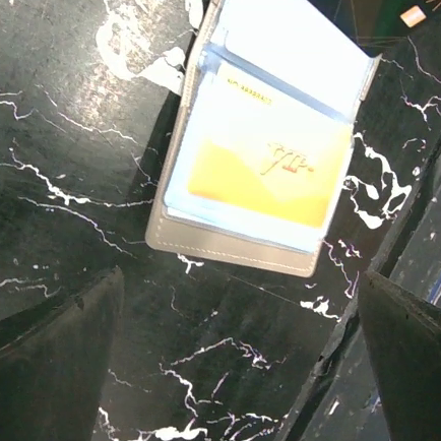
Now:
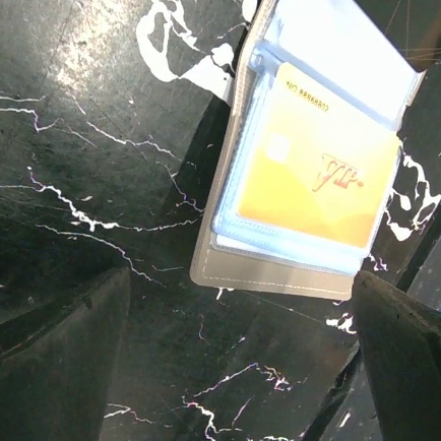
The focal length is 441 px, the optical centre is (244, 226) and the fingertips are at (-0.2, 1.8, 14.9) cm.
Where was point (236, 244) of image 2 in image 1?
[188, 216]
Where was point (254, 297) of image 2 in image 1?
[223, 273]
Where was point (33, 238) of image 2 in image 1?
[16, 208]
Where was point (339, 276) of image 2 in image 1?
[300, 254]
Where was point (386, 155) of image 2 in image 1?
[338, 145]
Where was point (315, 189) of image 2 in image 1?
[263, 173]
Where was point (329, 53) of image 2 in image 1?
[272, 54]
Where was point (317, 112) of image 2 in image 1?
[260, 105]
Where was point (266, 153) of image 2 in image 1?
[212, 140]
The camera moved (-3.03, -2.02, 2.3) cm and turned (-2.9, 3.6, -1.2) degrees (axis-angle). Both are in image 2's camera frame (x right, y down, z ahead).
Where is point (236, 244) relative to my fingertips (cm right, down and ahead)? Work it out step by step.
In image 1: (188, 216)
Lens distortion: small
Corrected for the turn = (188, 216) rotated by (2.9, -3.6, 1.2) degrees = (160, 192)
Shift in x = 160 - 236 = -76 px
Pixels from centre = 160 - 244 = -84 px
Depth = (focal length · move right - pixels from centre · move ahead) / shift = (441 · (-3.03) - (-84) · 2.3) / (-76) = (-1336.23 - (-193.2)) / (-76) = -1143.03 / (-76) = 15.0 cm
Right of the camera = (x - centre x) · depth / focal length = (236 - 244) · 15.0 / 441 = -0.3 cm
Down from the camera = (y - centre y) · depth / focal length = (244 - 226) · 15.0 / 441 = 0.6 cm
From the fingertips = (right, down, depth) - fingertips = (-0.3, 0.6, 15.0) - (-0.2, 1.8, 14.9) = (-0.1, -1.2, 0.1) cm
If I closed now, would that point be between the fingertips? maybe
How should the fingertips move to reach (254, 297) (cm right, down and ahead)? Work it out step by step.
In image 1: (223, 273)
Lens distortion: small
Corrected for the turn = (223, 273) rotated by (2.9, -3.6, 1.2) degrees = (194, 250)
Shift in x = 194 - 254 = -60 px
Pixels from centre = 194 - 244 = -50 px
Depth = (focal length · move right - pixels from centre · move ahead) / shift = (441 · (-3.03) - (-50) · 2.3) / (-60) = (-1336.23 - (-115)) / (-60) = -1221.23 / (-60) = 20.4 cm
Right of the camera = (x - centre x) · depth / focal length = (254 - 244) · 20.4 / 441 = 0.5 cm
Down from the camera = (y - centre y) · depth / focal length = (297 - 226) · 20.4 / 441 = 3.3 cm
From the fingertips = (right, down, depth) - fingertips = (0.5, 3.3, 20.4) - (-0.2, 1.8, 14.9) = (0.7, 1.5, 5.5) cm
If I closed now, would that point be between the fingertips? no
